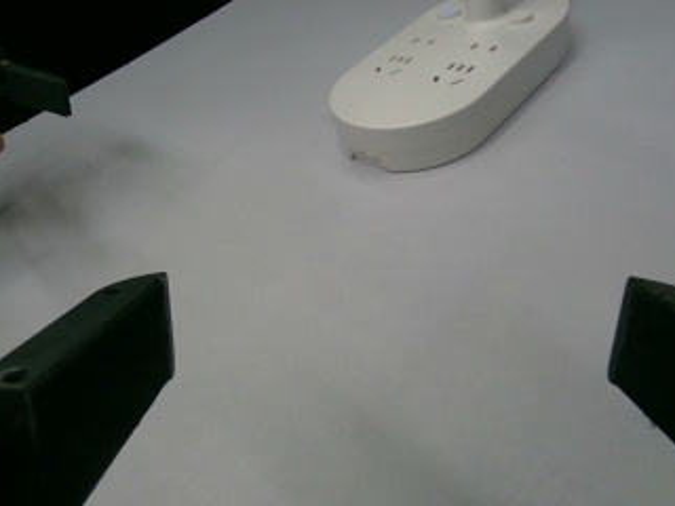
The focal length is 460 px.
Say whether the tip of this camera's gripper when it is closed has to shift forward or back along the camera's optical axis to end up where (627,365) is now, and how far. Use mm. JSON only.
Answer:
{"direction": "back", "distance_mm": 26}

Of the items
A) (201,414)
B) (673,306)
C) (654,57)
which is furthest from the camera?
(654,57)

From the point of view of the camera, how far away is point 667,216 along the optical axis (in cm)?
19.0

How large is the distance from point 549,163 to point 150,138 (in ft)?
1.014

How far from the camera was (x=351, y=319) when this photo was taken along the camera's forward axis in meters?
0.202

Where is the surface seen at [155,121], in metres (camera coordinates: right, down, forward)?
(-0.161, -0.116, 0.404)

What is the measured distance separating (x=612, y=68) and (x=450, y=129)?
11.7 centimetres

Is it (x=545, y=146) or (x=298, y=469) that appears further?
(x=545, y=146)

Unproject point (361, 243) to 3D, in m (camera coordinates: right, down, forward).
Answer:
(0.012, -0.005, 0.231)

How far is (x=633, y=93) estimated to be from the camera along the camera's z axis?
0.809 feet

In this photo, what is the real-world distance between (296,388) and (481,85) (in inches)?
7.02

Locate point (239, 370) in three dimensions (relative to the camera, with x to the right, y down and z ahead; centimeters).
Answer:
(-4.3, 5.2, 20.2)

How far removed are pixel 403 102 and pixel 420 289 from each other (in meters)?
0.109

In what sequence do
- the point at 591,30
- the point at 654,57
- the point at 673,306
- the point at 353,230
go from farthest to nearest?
the point at 591,30 → the point at 654,57 → the point at 353,230 → the point at 673,306

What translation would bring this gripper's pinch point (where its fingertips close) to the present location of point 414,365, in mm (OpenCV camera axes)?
(20, 36, 66)

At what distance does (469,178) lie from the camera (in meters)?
0.240

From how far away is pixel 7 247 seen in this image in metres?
0.332

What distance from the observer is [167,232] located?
0.938 feet

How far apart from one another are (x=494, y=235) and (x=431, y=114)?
0.071 meters

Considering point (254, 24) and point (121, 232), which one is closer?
point (121, 232)

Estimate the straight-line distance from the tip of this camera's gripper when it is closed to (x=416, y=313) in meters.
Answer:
0.087

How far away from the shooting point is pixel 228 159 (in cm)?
32.4

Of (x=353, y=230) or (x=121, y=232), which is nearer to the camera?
(x=353, y=230)

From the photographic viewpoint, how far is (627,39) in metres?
0.283

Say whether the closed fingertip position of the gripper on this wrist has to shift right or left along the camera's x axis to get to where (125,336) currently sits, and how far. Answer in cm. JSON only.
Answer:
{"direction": "left", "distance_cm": 4.5}

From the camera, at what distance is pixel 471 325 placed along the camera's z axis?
0.183m

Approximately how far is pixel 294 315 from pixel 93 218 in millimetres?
195
